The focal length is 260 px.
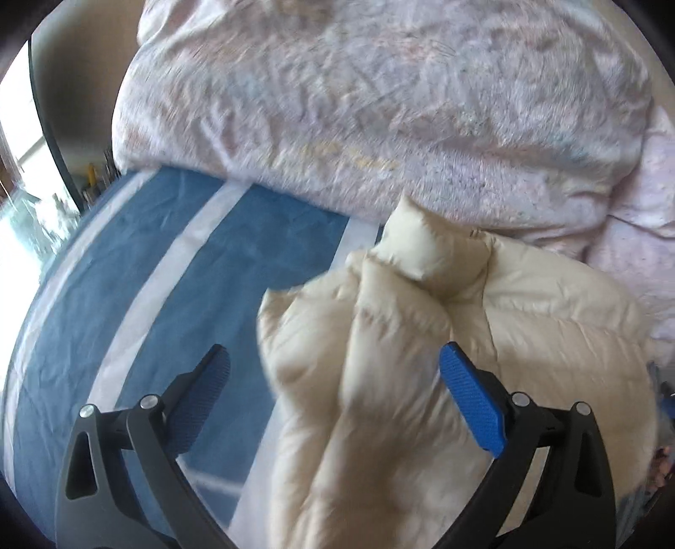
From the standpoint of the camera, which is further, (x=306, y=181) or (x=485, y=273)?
(x=306, y=181)

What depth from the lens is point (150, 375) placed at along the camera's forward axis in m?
0.123

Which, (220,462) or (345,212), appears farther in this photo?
(345,212)

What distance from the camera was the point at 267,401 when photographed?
0.134 m

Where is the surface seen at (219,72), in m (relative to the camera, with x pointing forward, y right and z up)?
(0.153, -0.099, 0.175)

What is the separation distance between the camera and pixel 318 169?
193 mm

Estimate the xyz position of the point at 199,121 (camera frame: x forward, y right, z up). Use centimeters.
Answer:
(17.8, -12.2, 14.0)

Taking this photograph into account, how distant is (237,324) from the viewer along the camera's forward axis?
15.8 centimetres

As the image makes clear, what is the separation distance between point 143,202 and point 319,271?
0.196m

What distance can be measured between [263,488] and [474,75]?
30.6cm

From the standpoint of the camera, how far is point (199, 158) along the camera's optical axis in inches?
7.79

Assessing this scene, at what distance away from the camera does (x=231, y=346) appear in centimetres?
14.8

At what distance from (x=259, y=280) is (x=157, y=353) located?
0.089 metres

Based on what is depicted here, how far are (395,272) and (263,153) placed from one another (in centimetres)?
14.3

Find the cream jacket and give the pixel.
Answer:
(422,338)

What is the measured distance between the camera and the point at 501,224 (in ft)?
0.613

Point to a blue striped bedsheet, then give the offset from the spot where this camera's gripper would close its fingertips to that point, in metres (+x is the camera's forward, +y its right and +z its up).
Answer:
[139,296], offset (0.020, -0.144, 0.021)

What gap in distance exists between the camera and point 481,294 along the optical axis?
164mm

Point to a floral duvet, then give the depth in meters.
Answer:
(380, 106), 0.165 meters

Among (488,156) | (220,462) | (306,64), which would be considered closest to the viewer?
(220,462)
